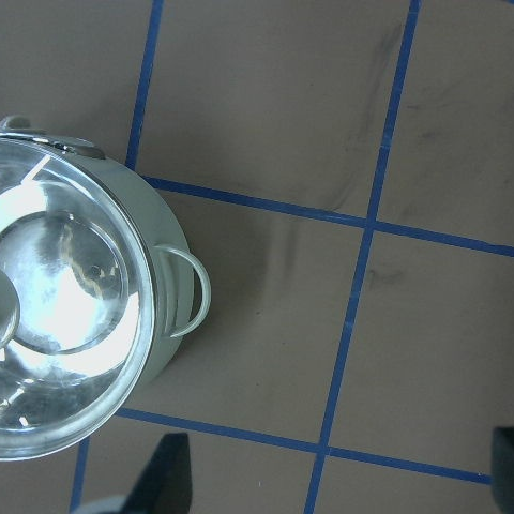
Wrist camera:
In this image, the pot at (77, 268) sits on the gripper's left.
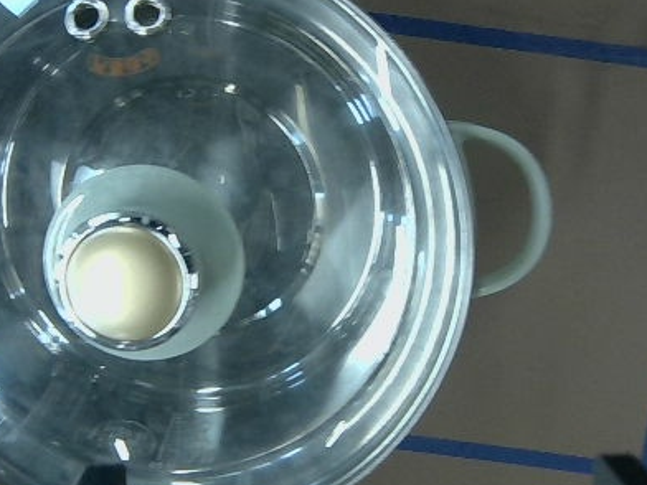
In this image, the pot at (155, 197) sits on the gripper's left.
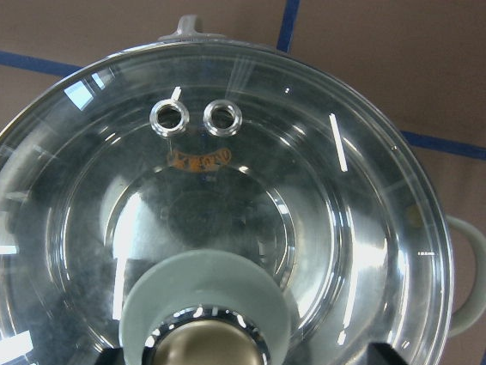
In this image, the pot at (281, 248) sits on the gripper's right.
